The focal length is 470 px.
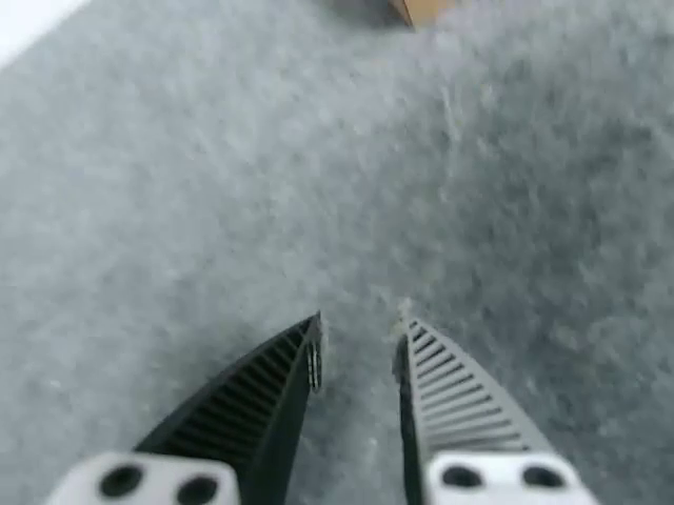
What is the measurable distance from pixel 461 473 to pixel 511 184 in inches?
5.44

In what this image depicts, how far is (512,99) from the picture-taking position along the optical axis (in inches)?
7.88

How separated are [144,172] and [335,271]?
144 millimetres

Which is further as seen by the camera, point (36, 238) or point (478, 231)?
point (36, 238)

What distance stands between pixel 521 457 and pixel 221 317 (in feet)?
0.551

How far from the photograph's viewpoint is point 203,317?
0.739 ft

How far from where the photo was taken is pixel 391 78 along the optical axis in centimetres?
22.9

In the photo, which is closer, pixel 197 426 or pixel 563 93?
pixel 197 426

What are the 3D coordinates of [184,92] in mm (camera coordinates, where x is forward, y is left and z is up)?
(289, 92, 97)

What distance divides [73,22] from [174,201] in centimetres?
22.8

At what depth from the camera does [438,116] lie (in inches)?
8.33

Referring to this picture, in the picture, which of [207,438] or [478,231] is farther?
[478,231]

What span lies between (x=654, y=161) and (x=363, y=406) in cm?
13.8

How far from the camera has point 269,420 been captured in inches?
3.63

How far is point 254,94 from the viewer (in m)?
0.263

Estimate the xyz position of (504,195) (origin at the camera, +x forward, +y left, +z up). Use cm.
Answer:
(18.7, -6.6, 2.3)

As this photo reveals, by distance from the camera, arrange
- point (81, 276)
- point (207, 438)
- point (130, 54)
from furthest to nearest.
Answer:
point (130, 54) > point (81, 276) > point (207, 438)

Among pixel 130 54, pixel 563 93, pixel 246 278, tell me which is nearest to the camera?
pixel 563 93

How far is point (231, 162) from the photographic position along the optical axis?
0.252m

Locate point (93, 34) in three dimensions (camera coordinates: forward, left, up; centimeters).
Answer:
(35.7, 18.3, 16.4)

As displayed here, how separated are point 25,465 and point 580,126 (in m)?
0.301

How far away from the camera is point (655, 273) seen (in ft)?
0.518

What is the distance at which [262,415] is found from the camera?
9.4cm
